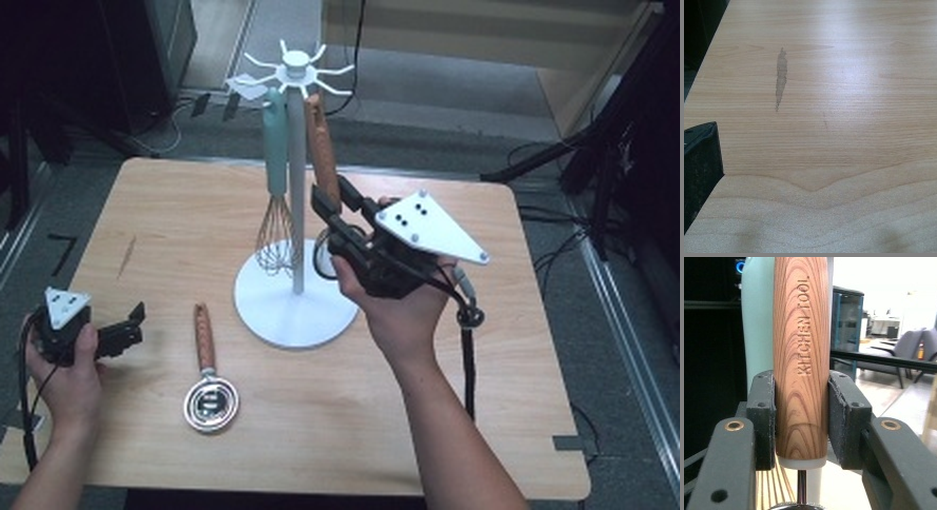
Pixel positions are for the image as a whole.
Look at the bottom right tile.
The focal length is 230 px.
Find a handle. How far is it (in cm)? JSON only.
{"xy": [801, 362], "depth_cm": 9.3}
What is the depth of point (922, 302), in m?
4.025
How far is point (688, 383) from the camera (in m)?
1.222
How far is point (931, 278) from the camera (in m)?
3.881
